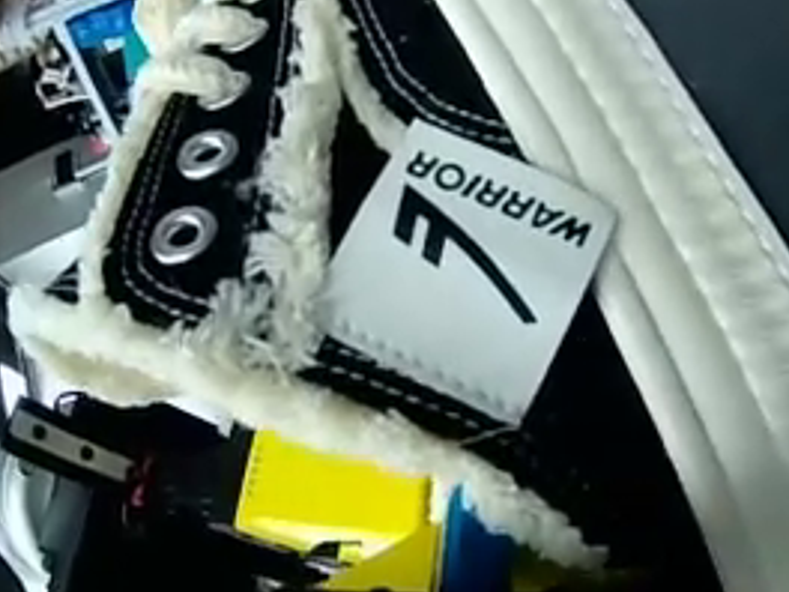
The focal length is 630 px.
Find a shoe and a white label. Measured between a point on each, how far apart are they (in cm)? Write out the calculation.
Shoe: pixel (700, 446), depth ≈ 7.6 cm
White label: pixel (467, 255), depth ≈ 8.5 cm
Difference in the image plane ≈ 3.9 cm
Depth difference = 8.5 − 7.6 = 0.9 cm
Total distance = √(difference in the image plane² + depth difference²) = √(3.9² + 0.9²) = 4.0 cm
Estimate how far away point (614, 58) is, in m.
0.102
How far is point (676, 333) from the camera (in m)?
0.081
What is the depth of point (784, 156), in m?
0.087
